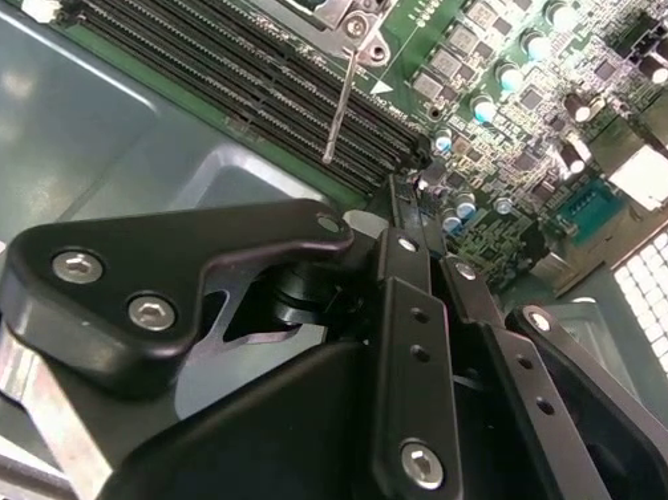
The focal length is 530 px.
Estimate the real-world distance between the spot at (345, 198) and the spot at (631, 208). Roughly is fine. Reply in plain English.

Straight line: 12 centimetres.

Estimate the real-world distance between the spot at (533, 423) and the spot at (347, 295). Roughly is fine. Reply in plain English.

Straight line: 5 centimetres.

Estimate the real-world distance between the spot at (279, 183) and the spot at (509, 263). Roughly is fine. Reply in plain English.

Straight line: 11 centimetres.

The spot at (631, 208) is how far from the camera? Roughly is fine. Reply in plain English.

I'd estimate 20 centimetres.

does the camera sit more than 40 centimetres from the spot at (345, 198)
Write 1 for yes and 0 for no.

0

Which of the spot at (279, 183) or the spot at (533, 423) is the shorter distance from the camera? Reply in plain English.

The spot at (533, 423) is closer to the camera.

